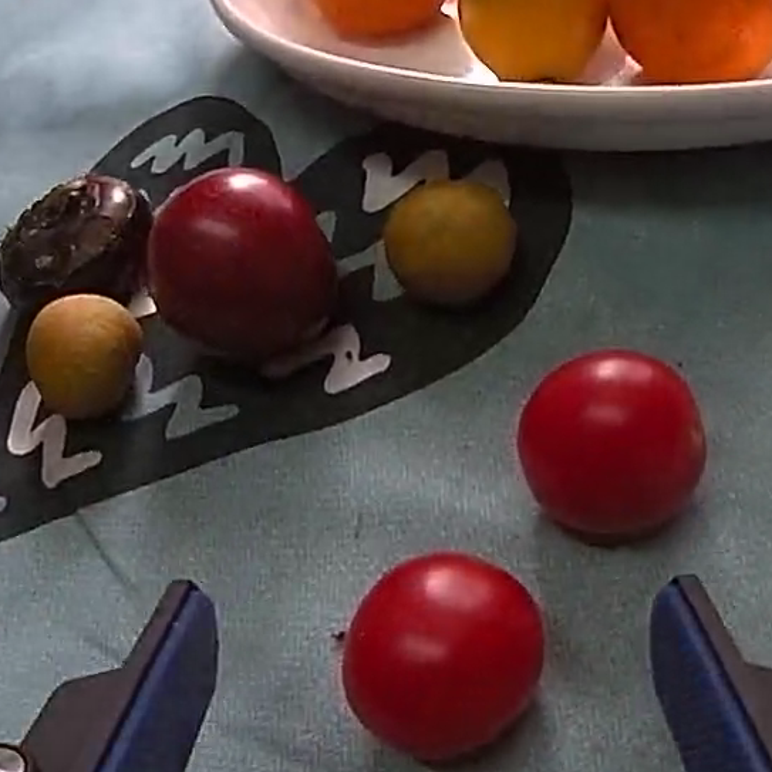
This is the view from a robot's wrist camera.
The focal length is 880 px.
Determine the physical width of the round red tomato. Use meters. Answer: 0.029
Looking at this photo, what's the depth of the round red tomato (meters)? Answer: 0.113
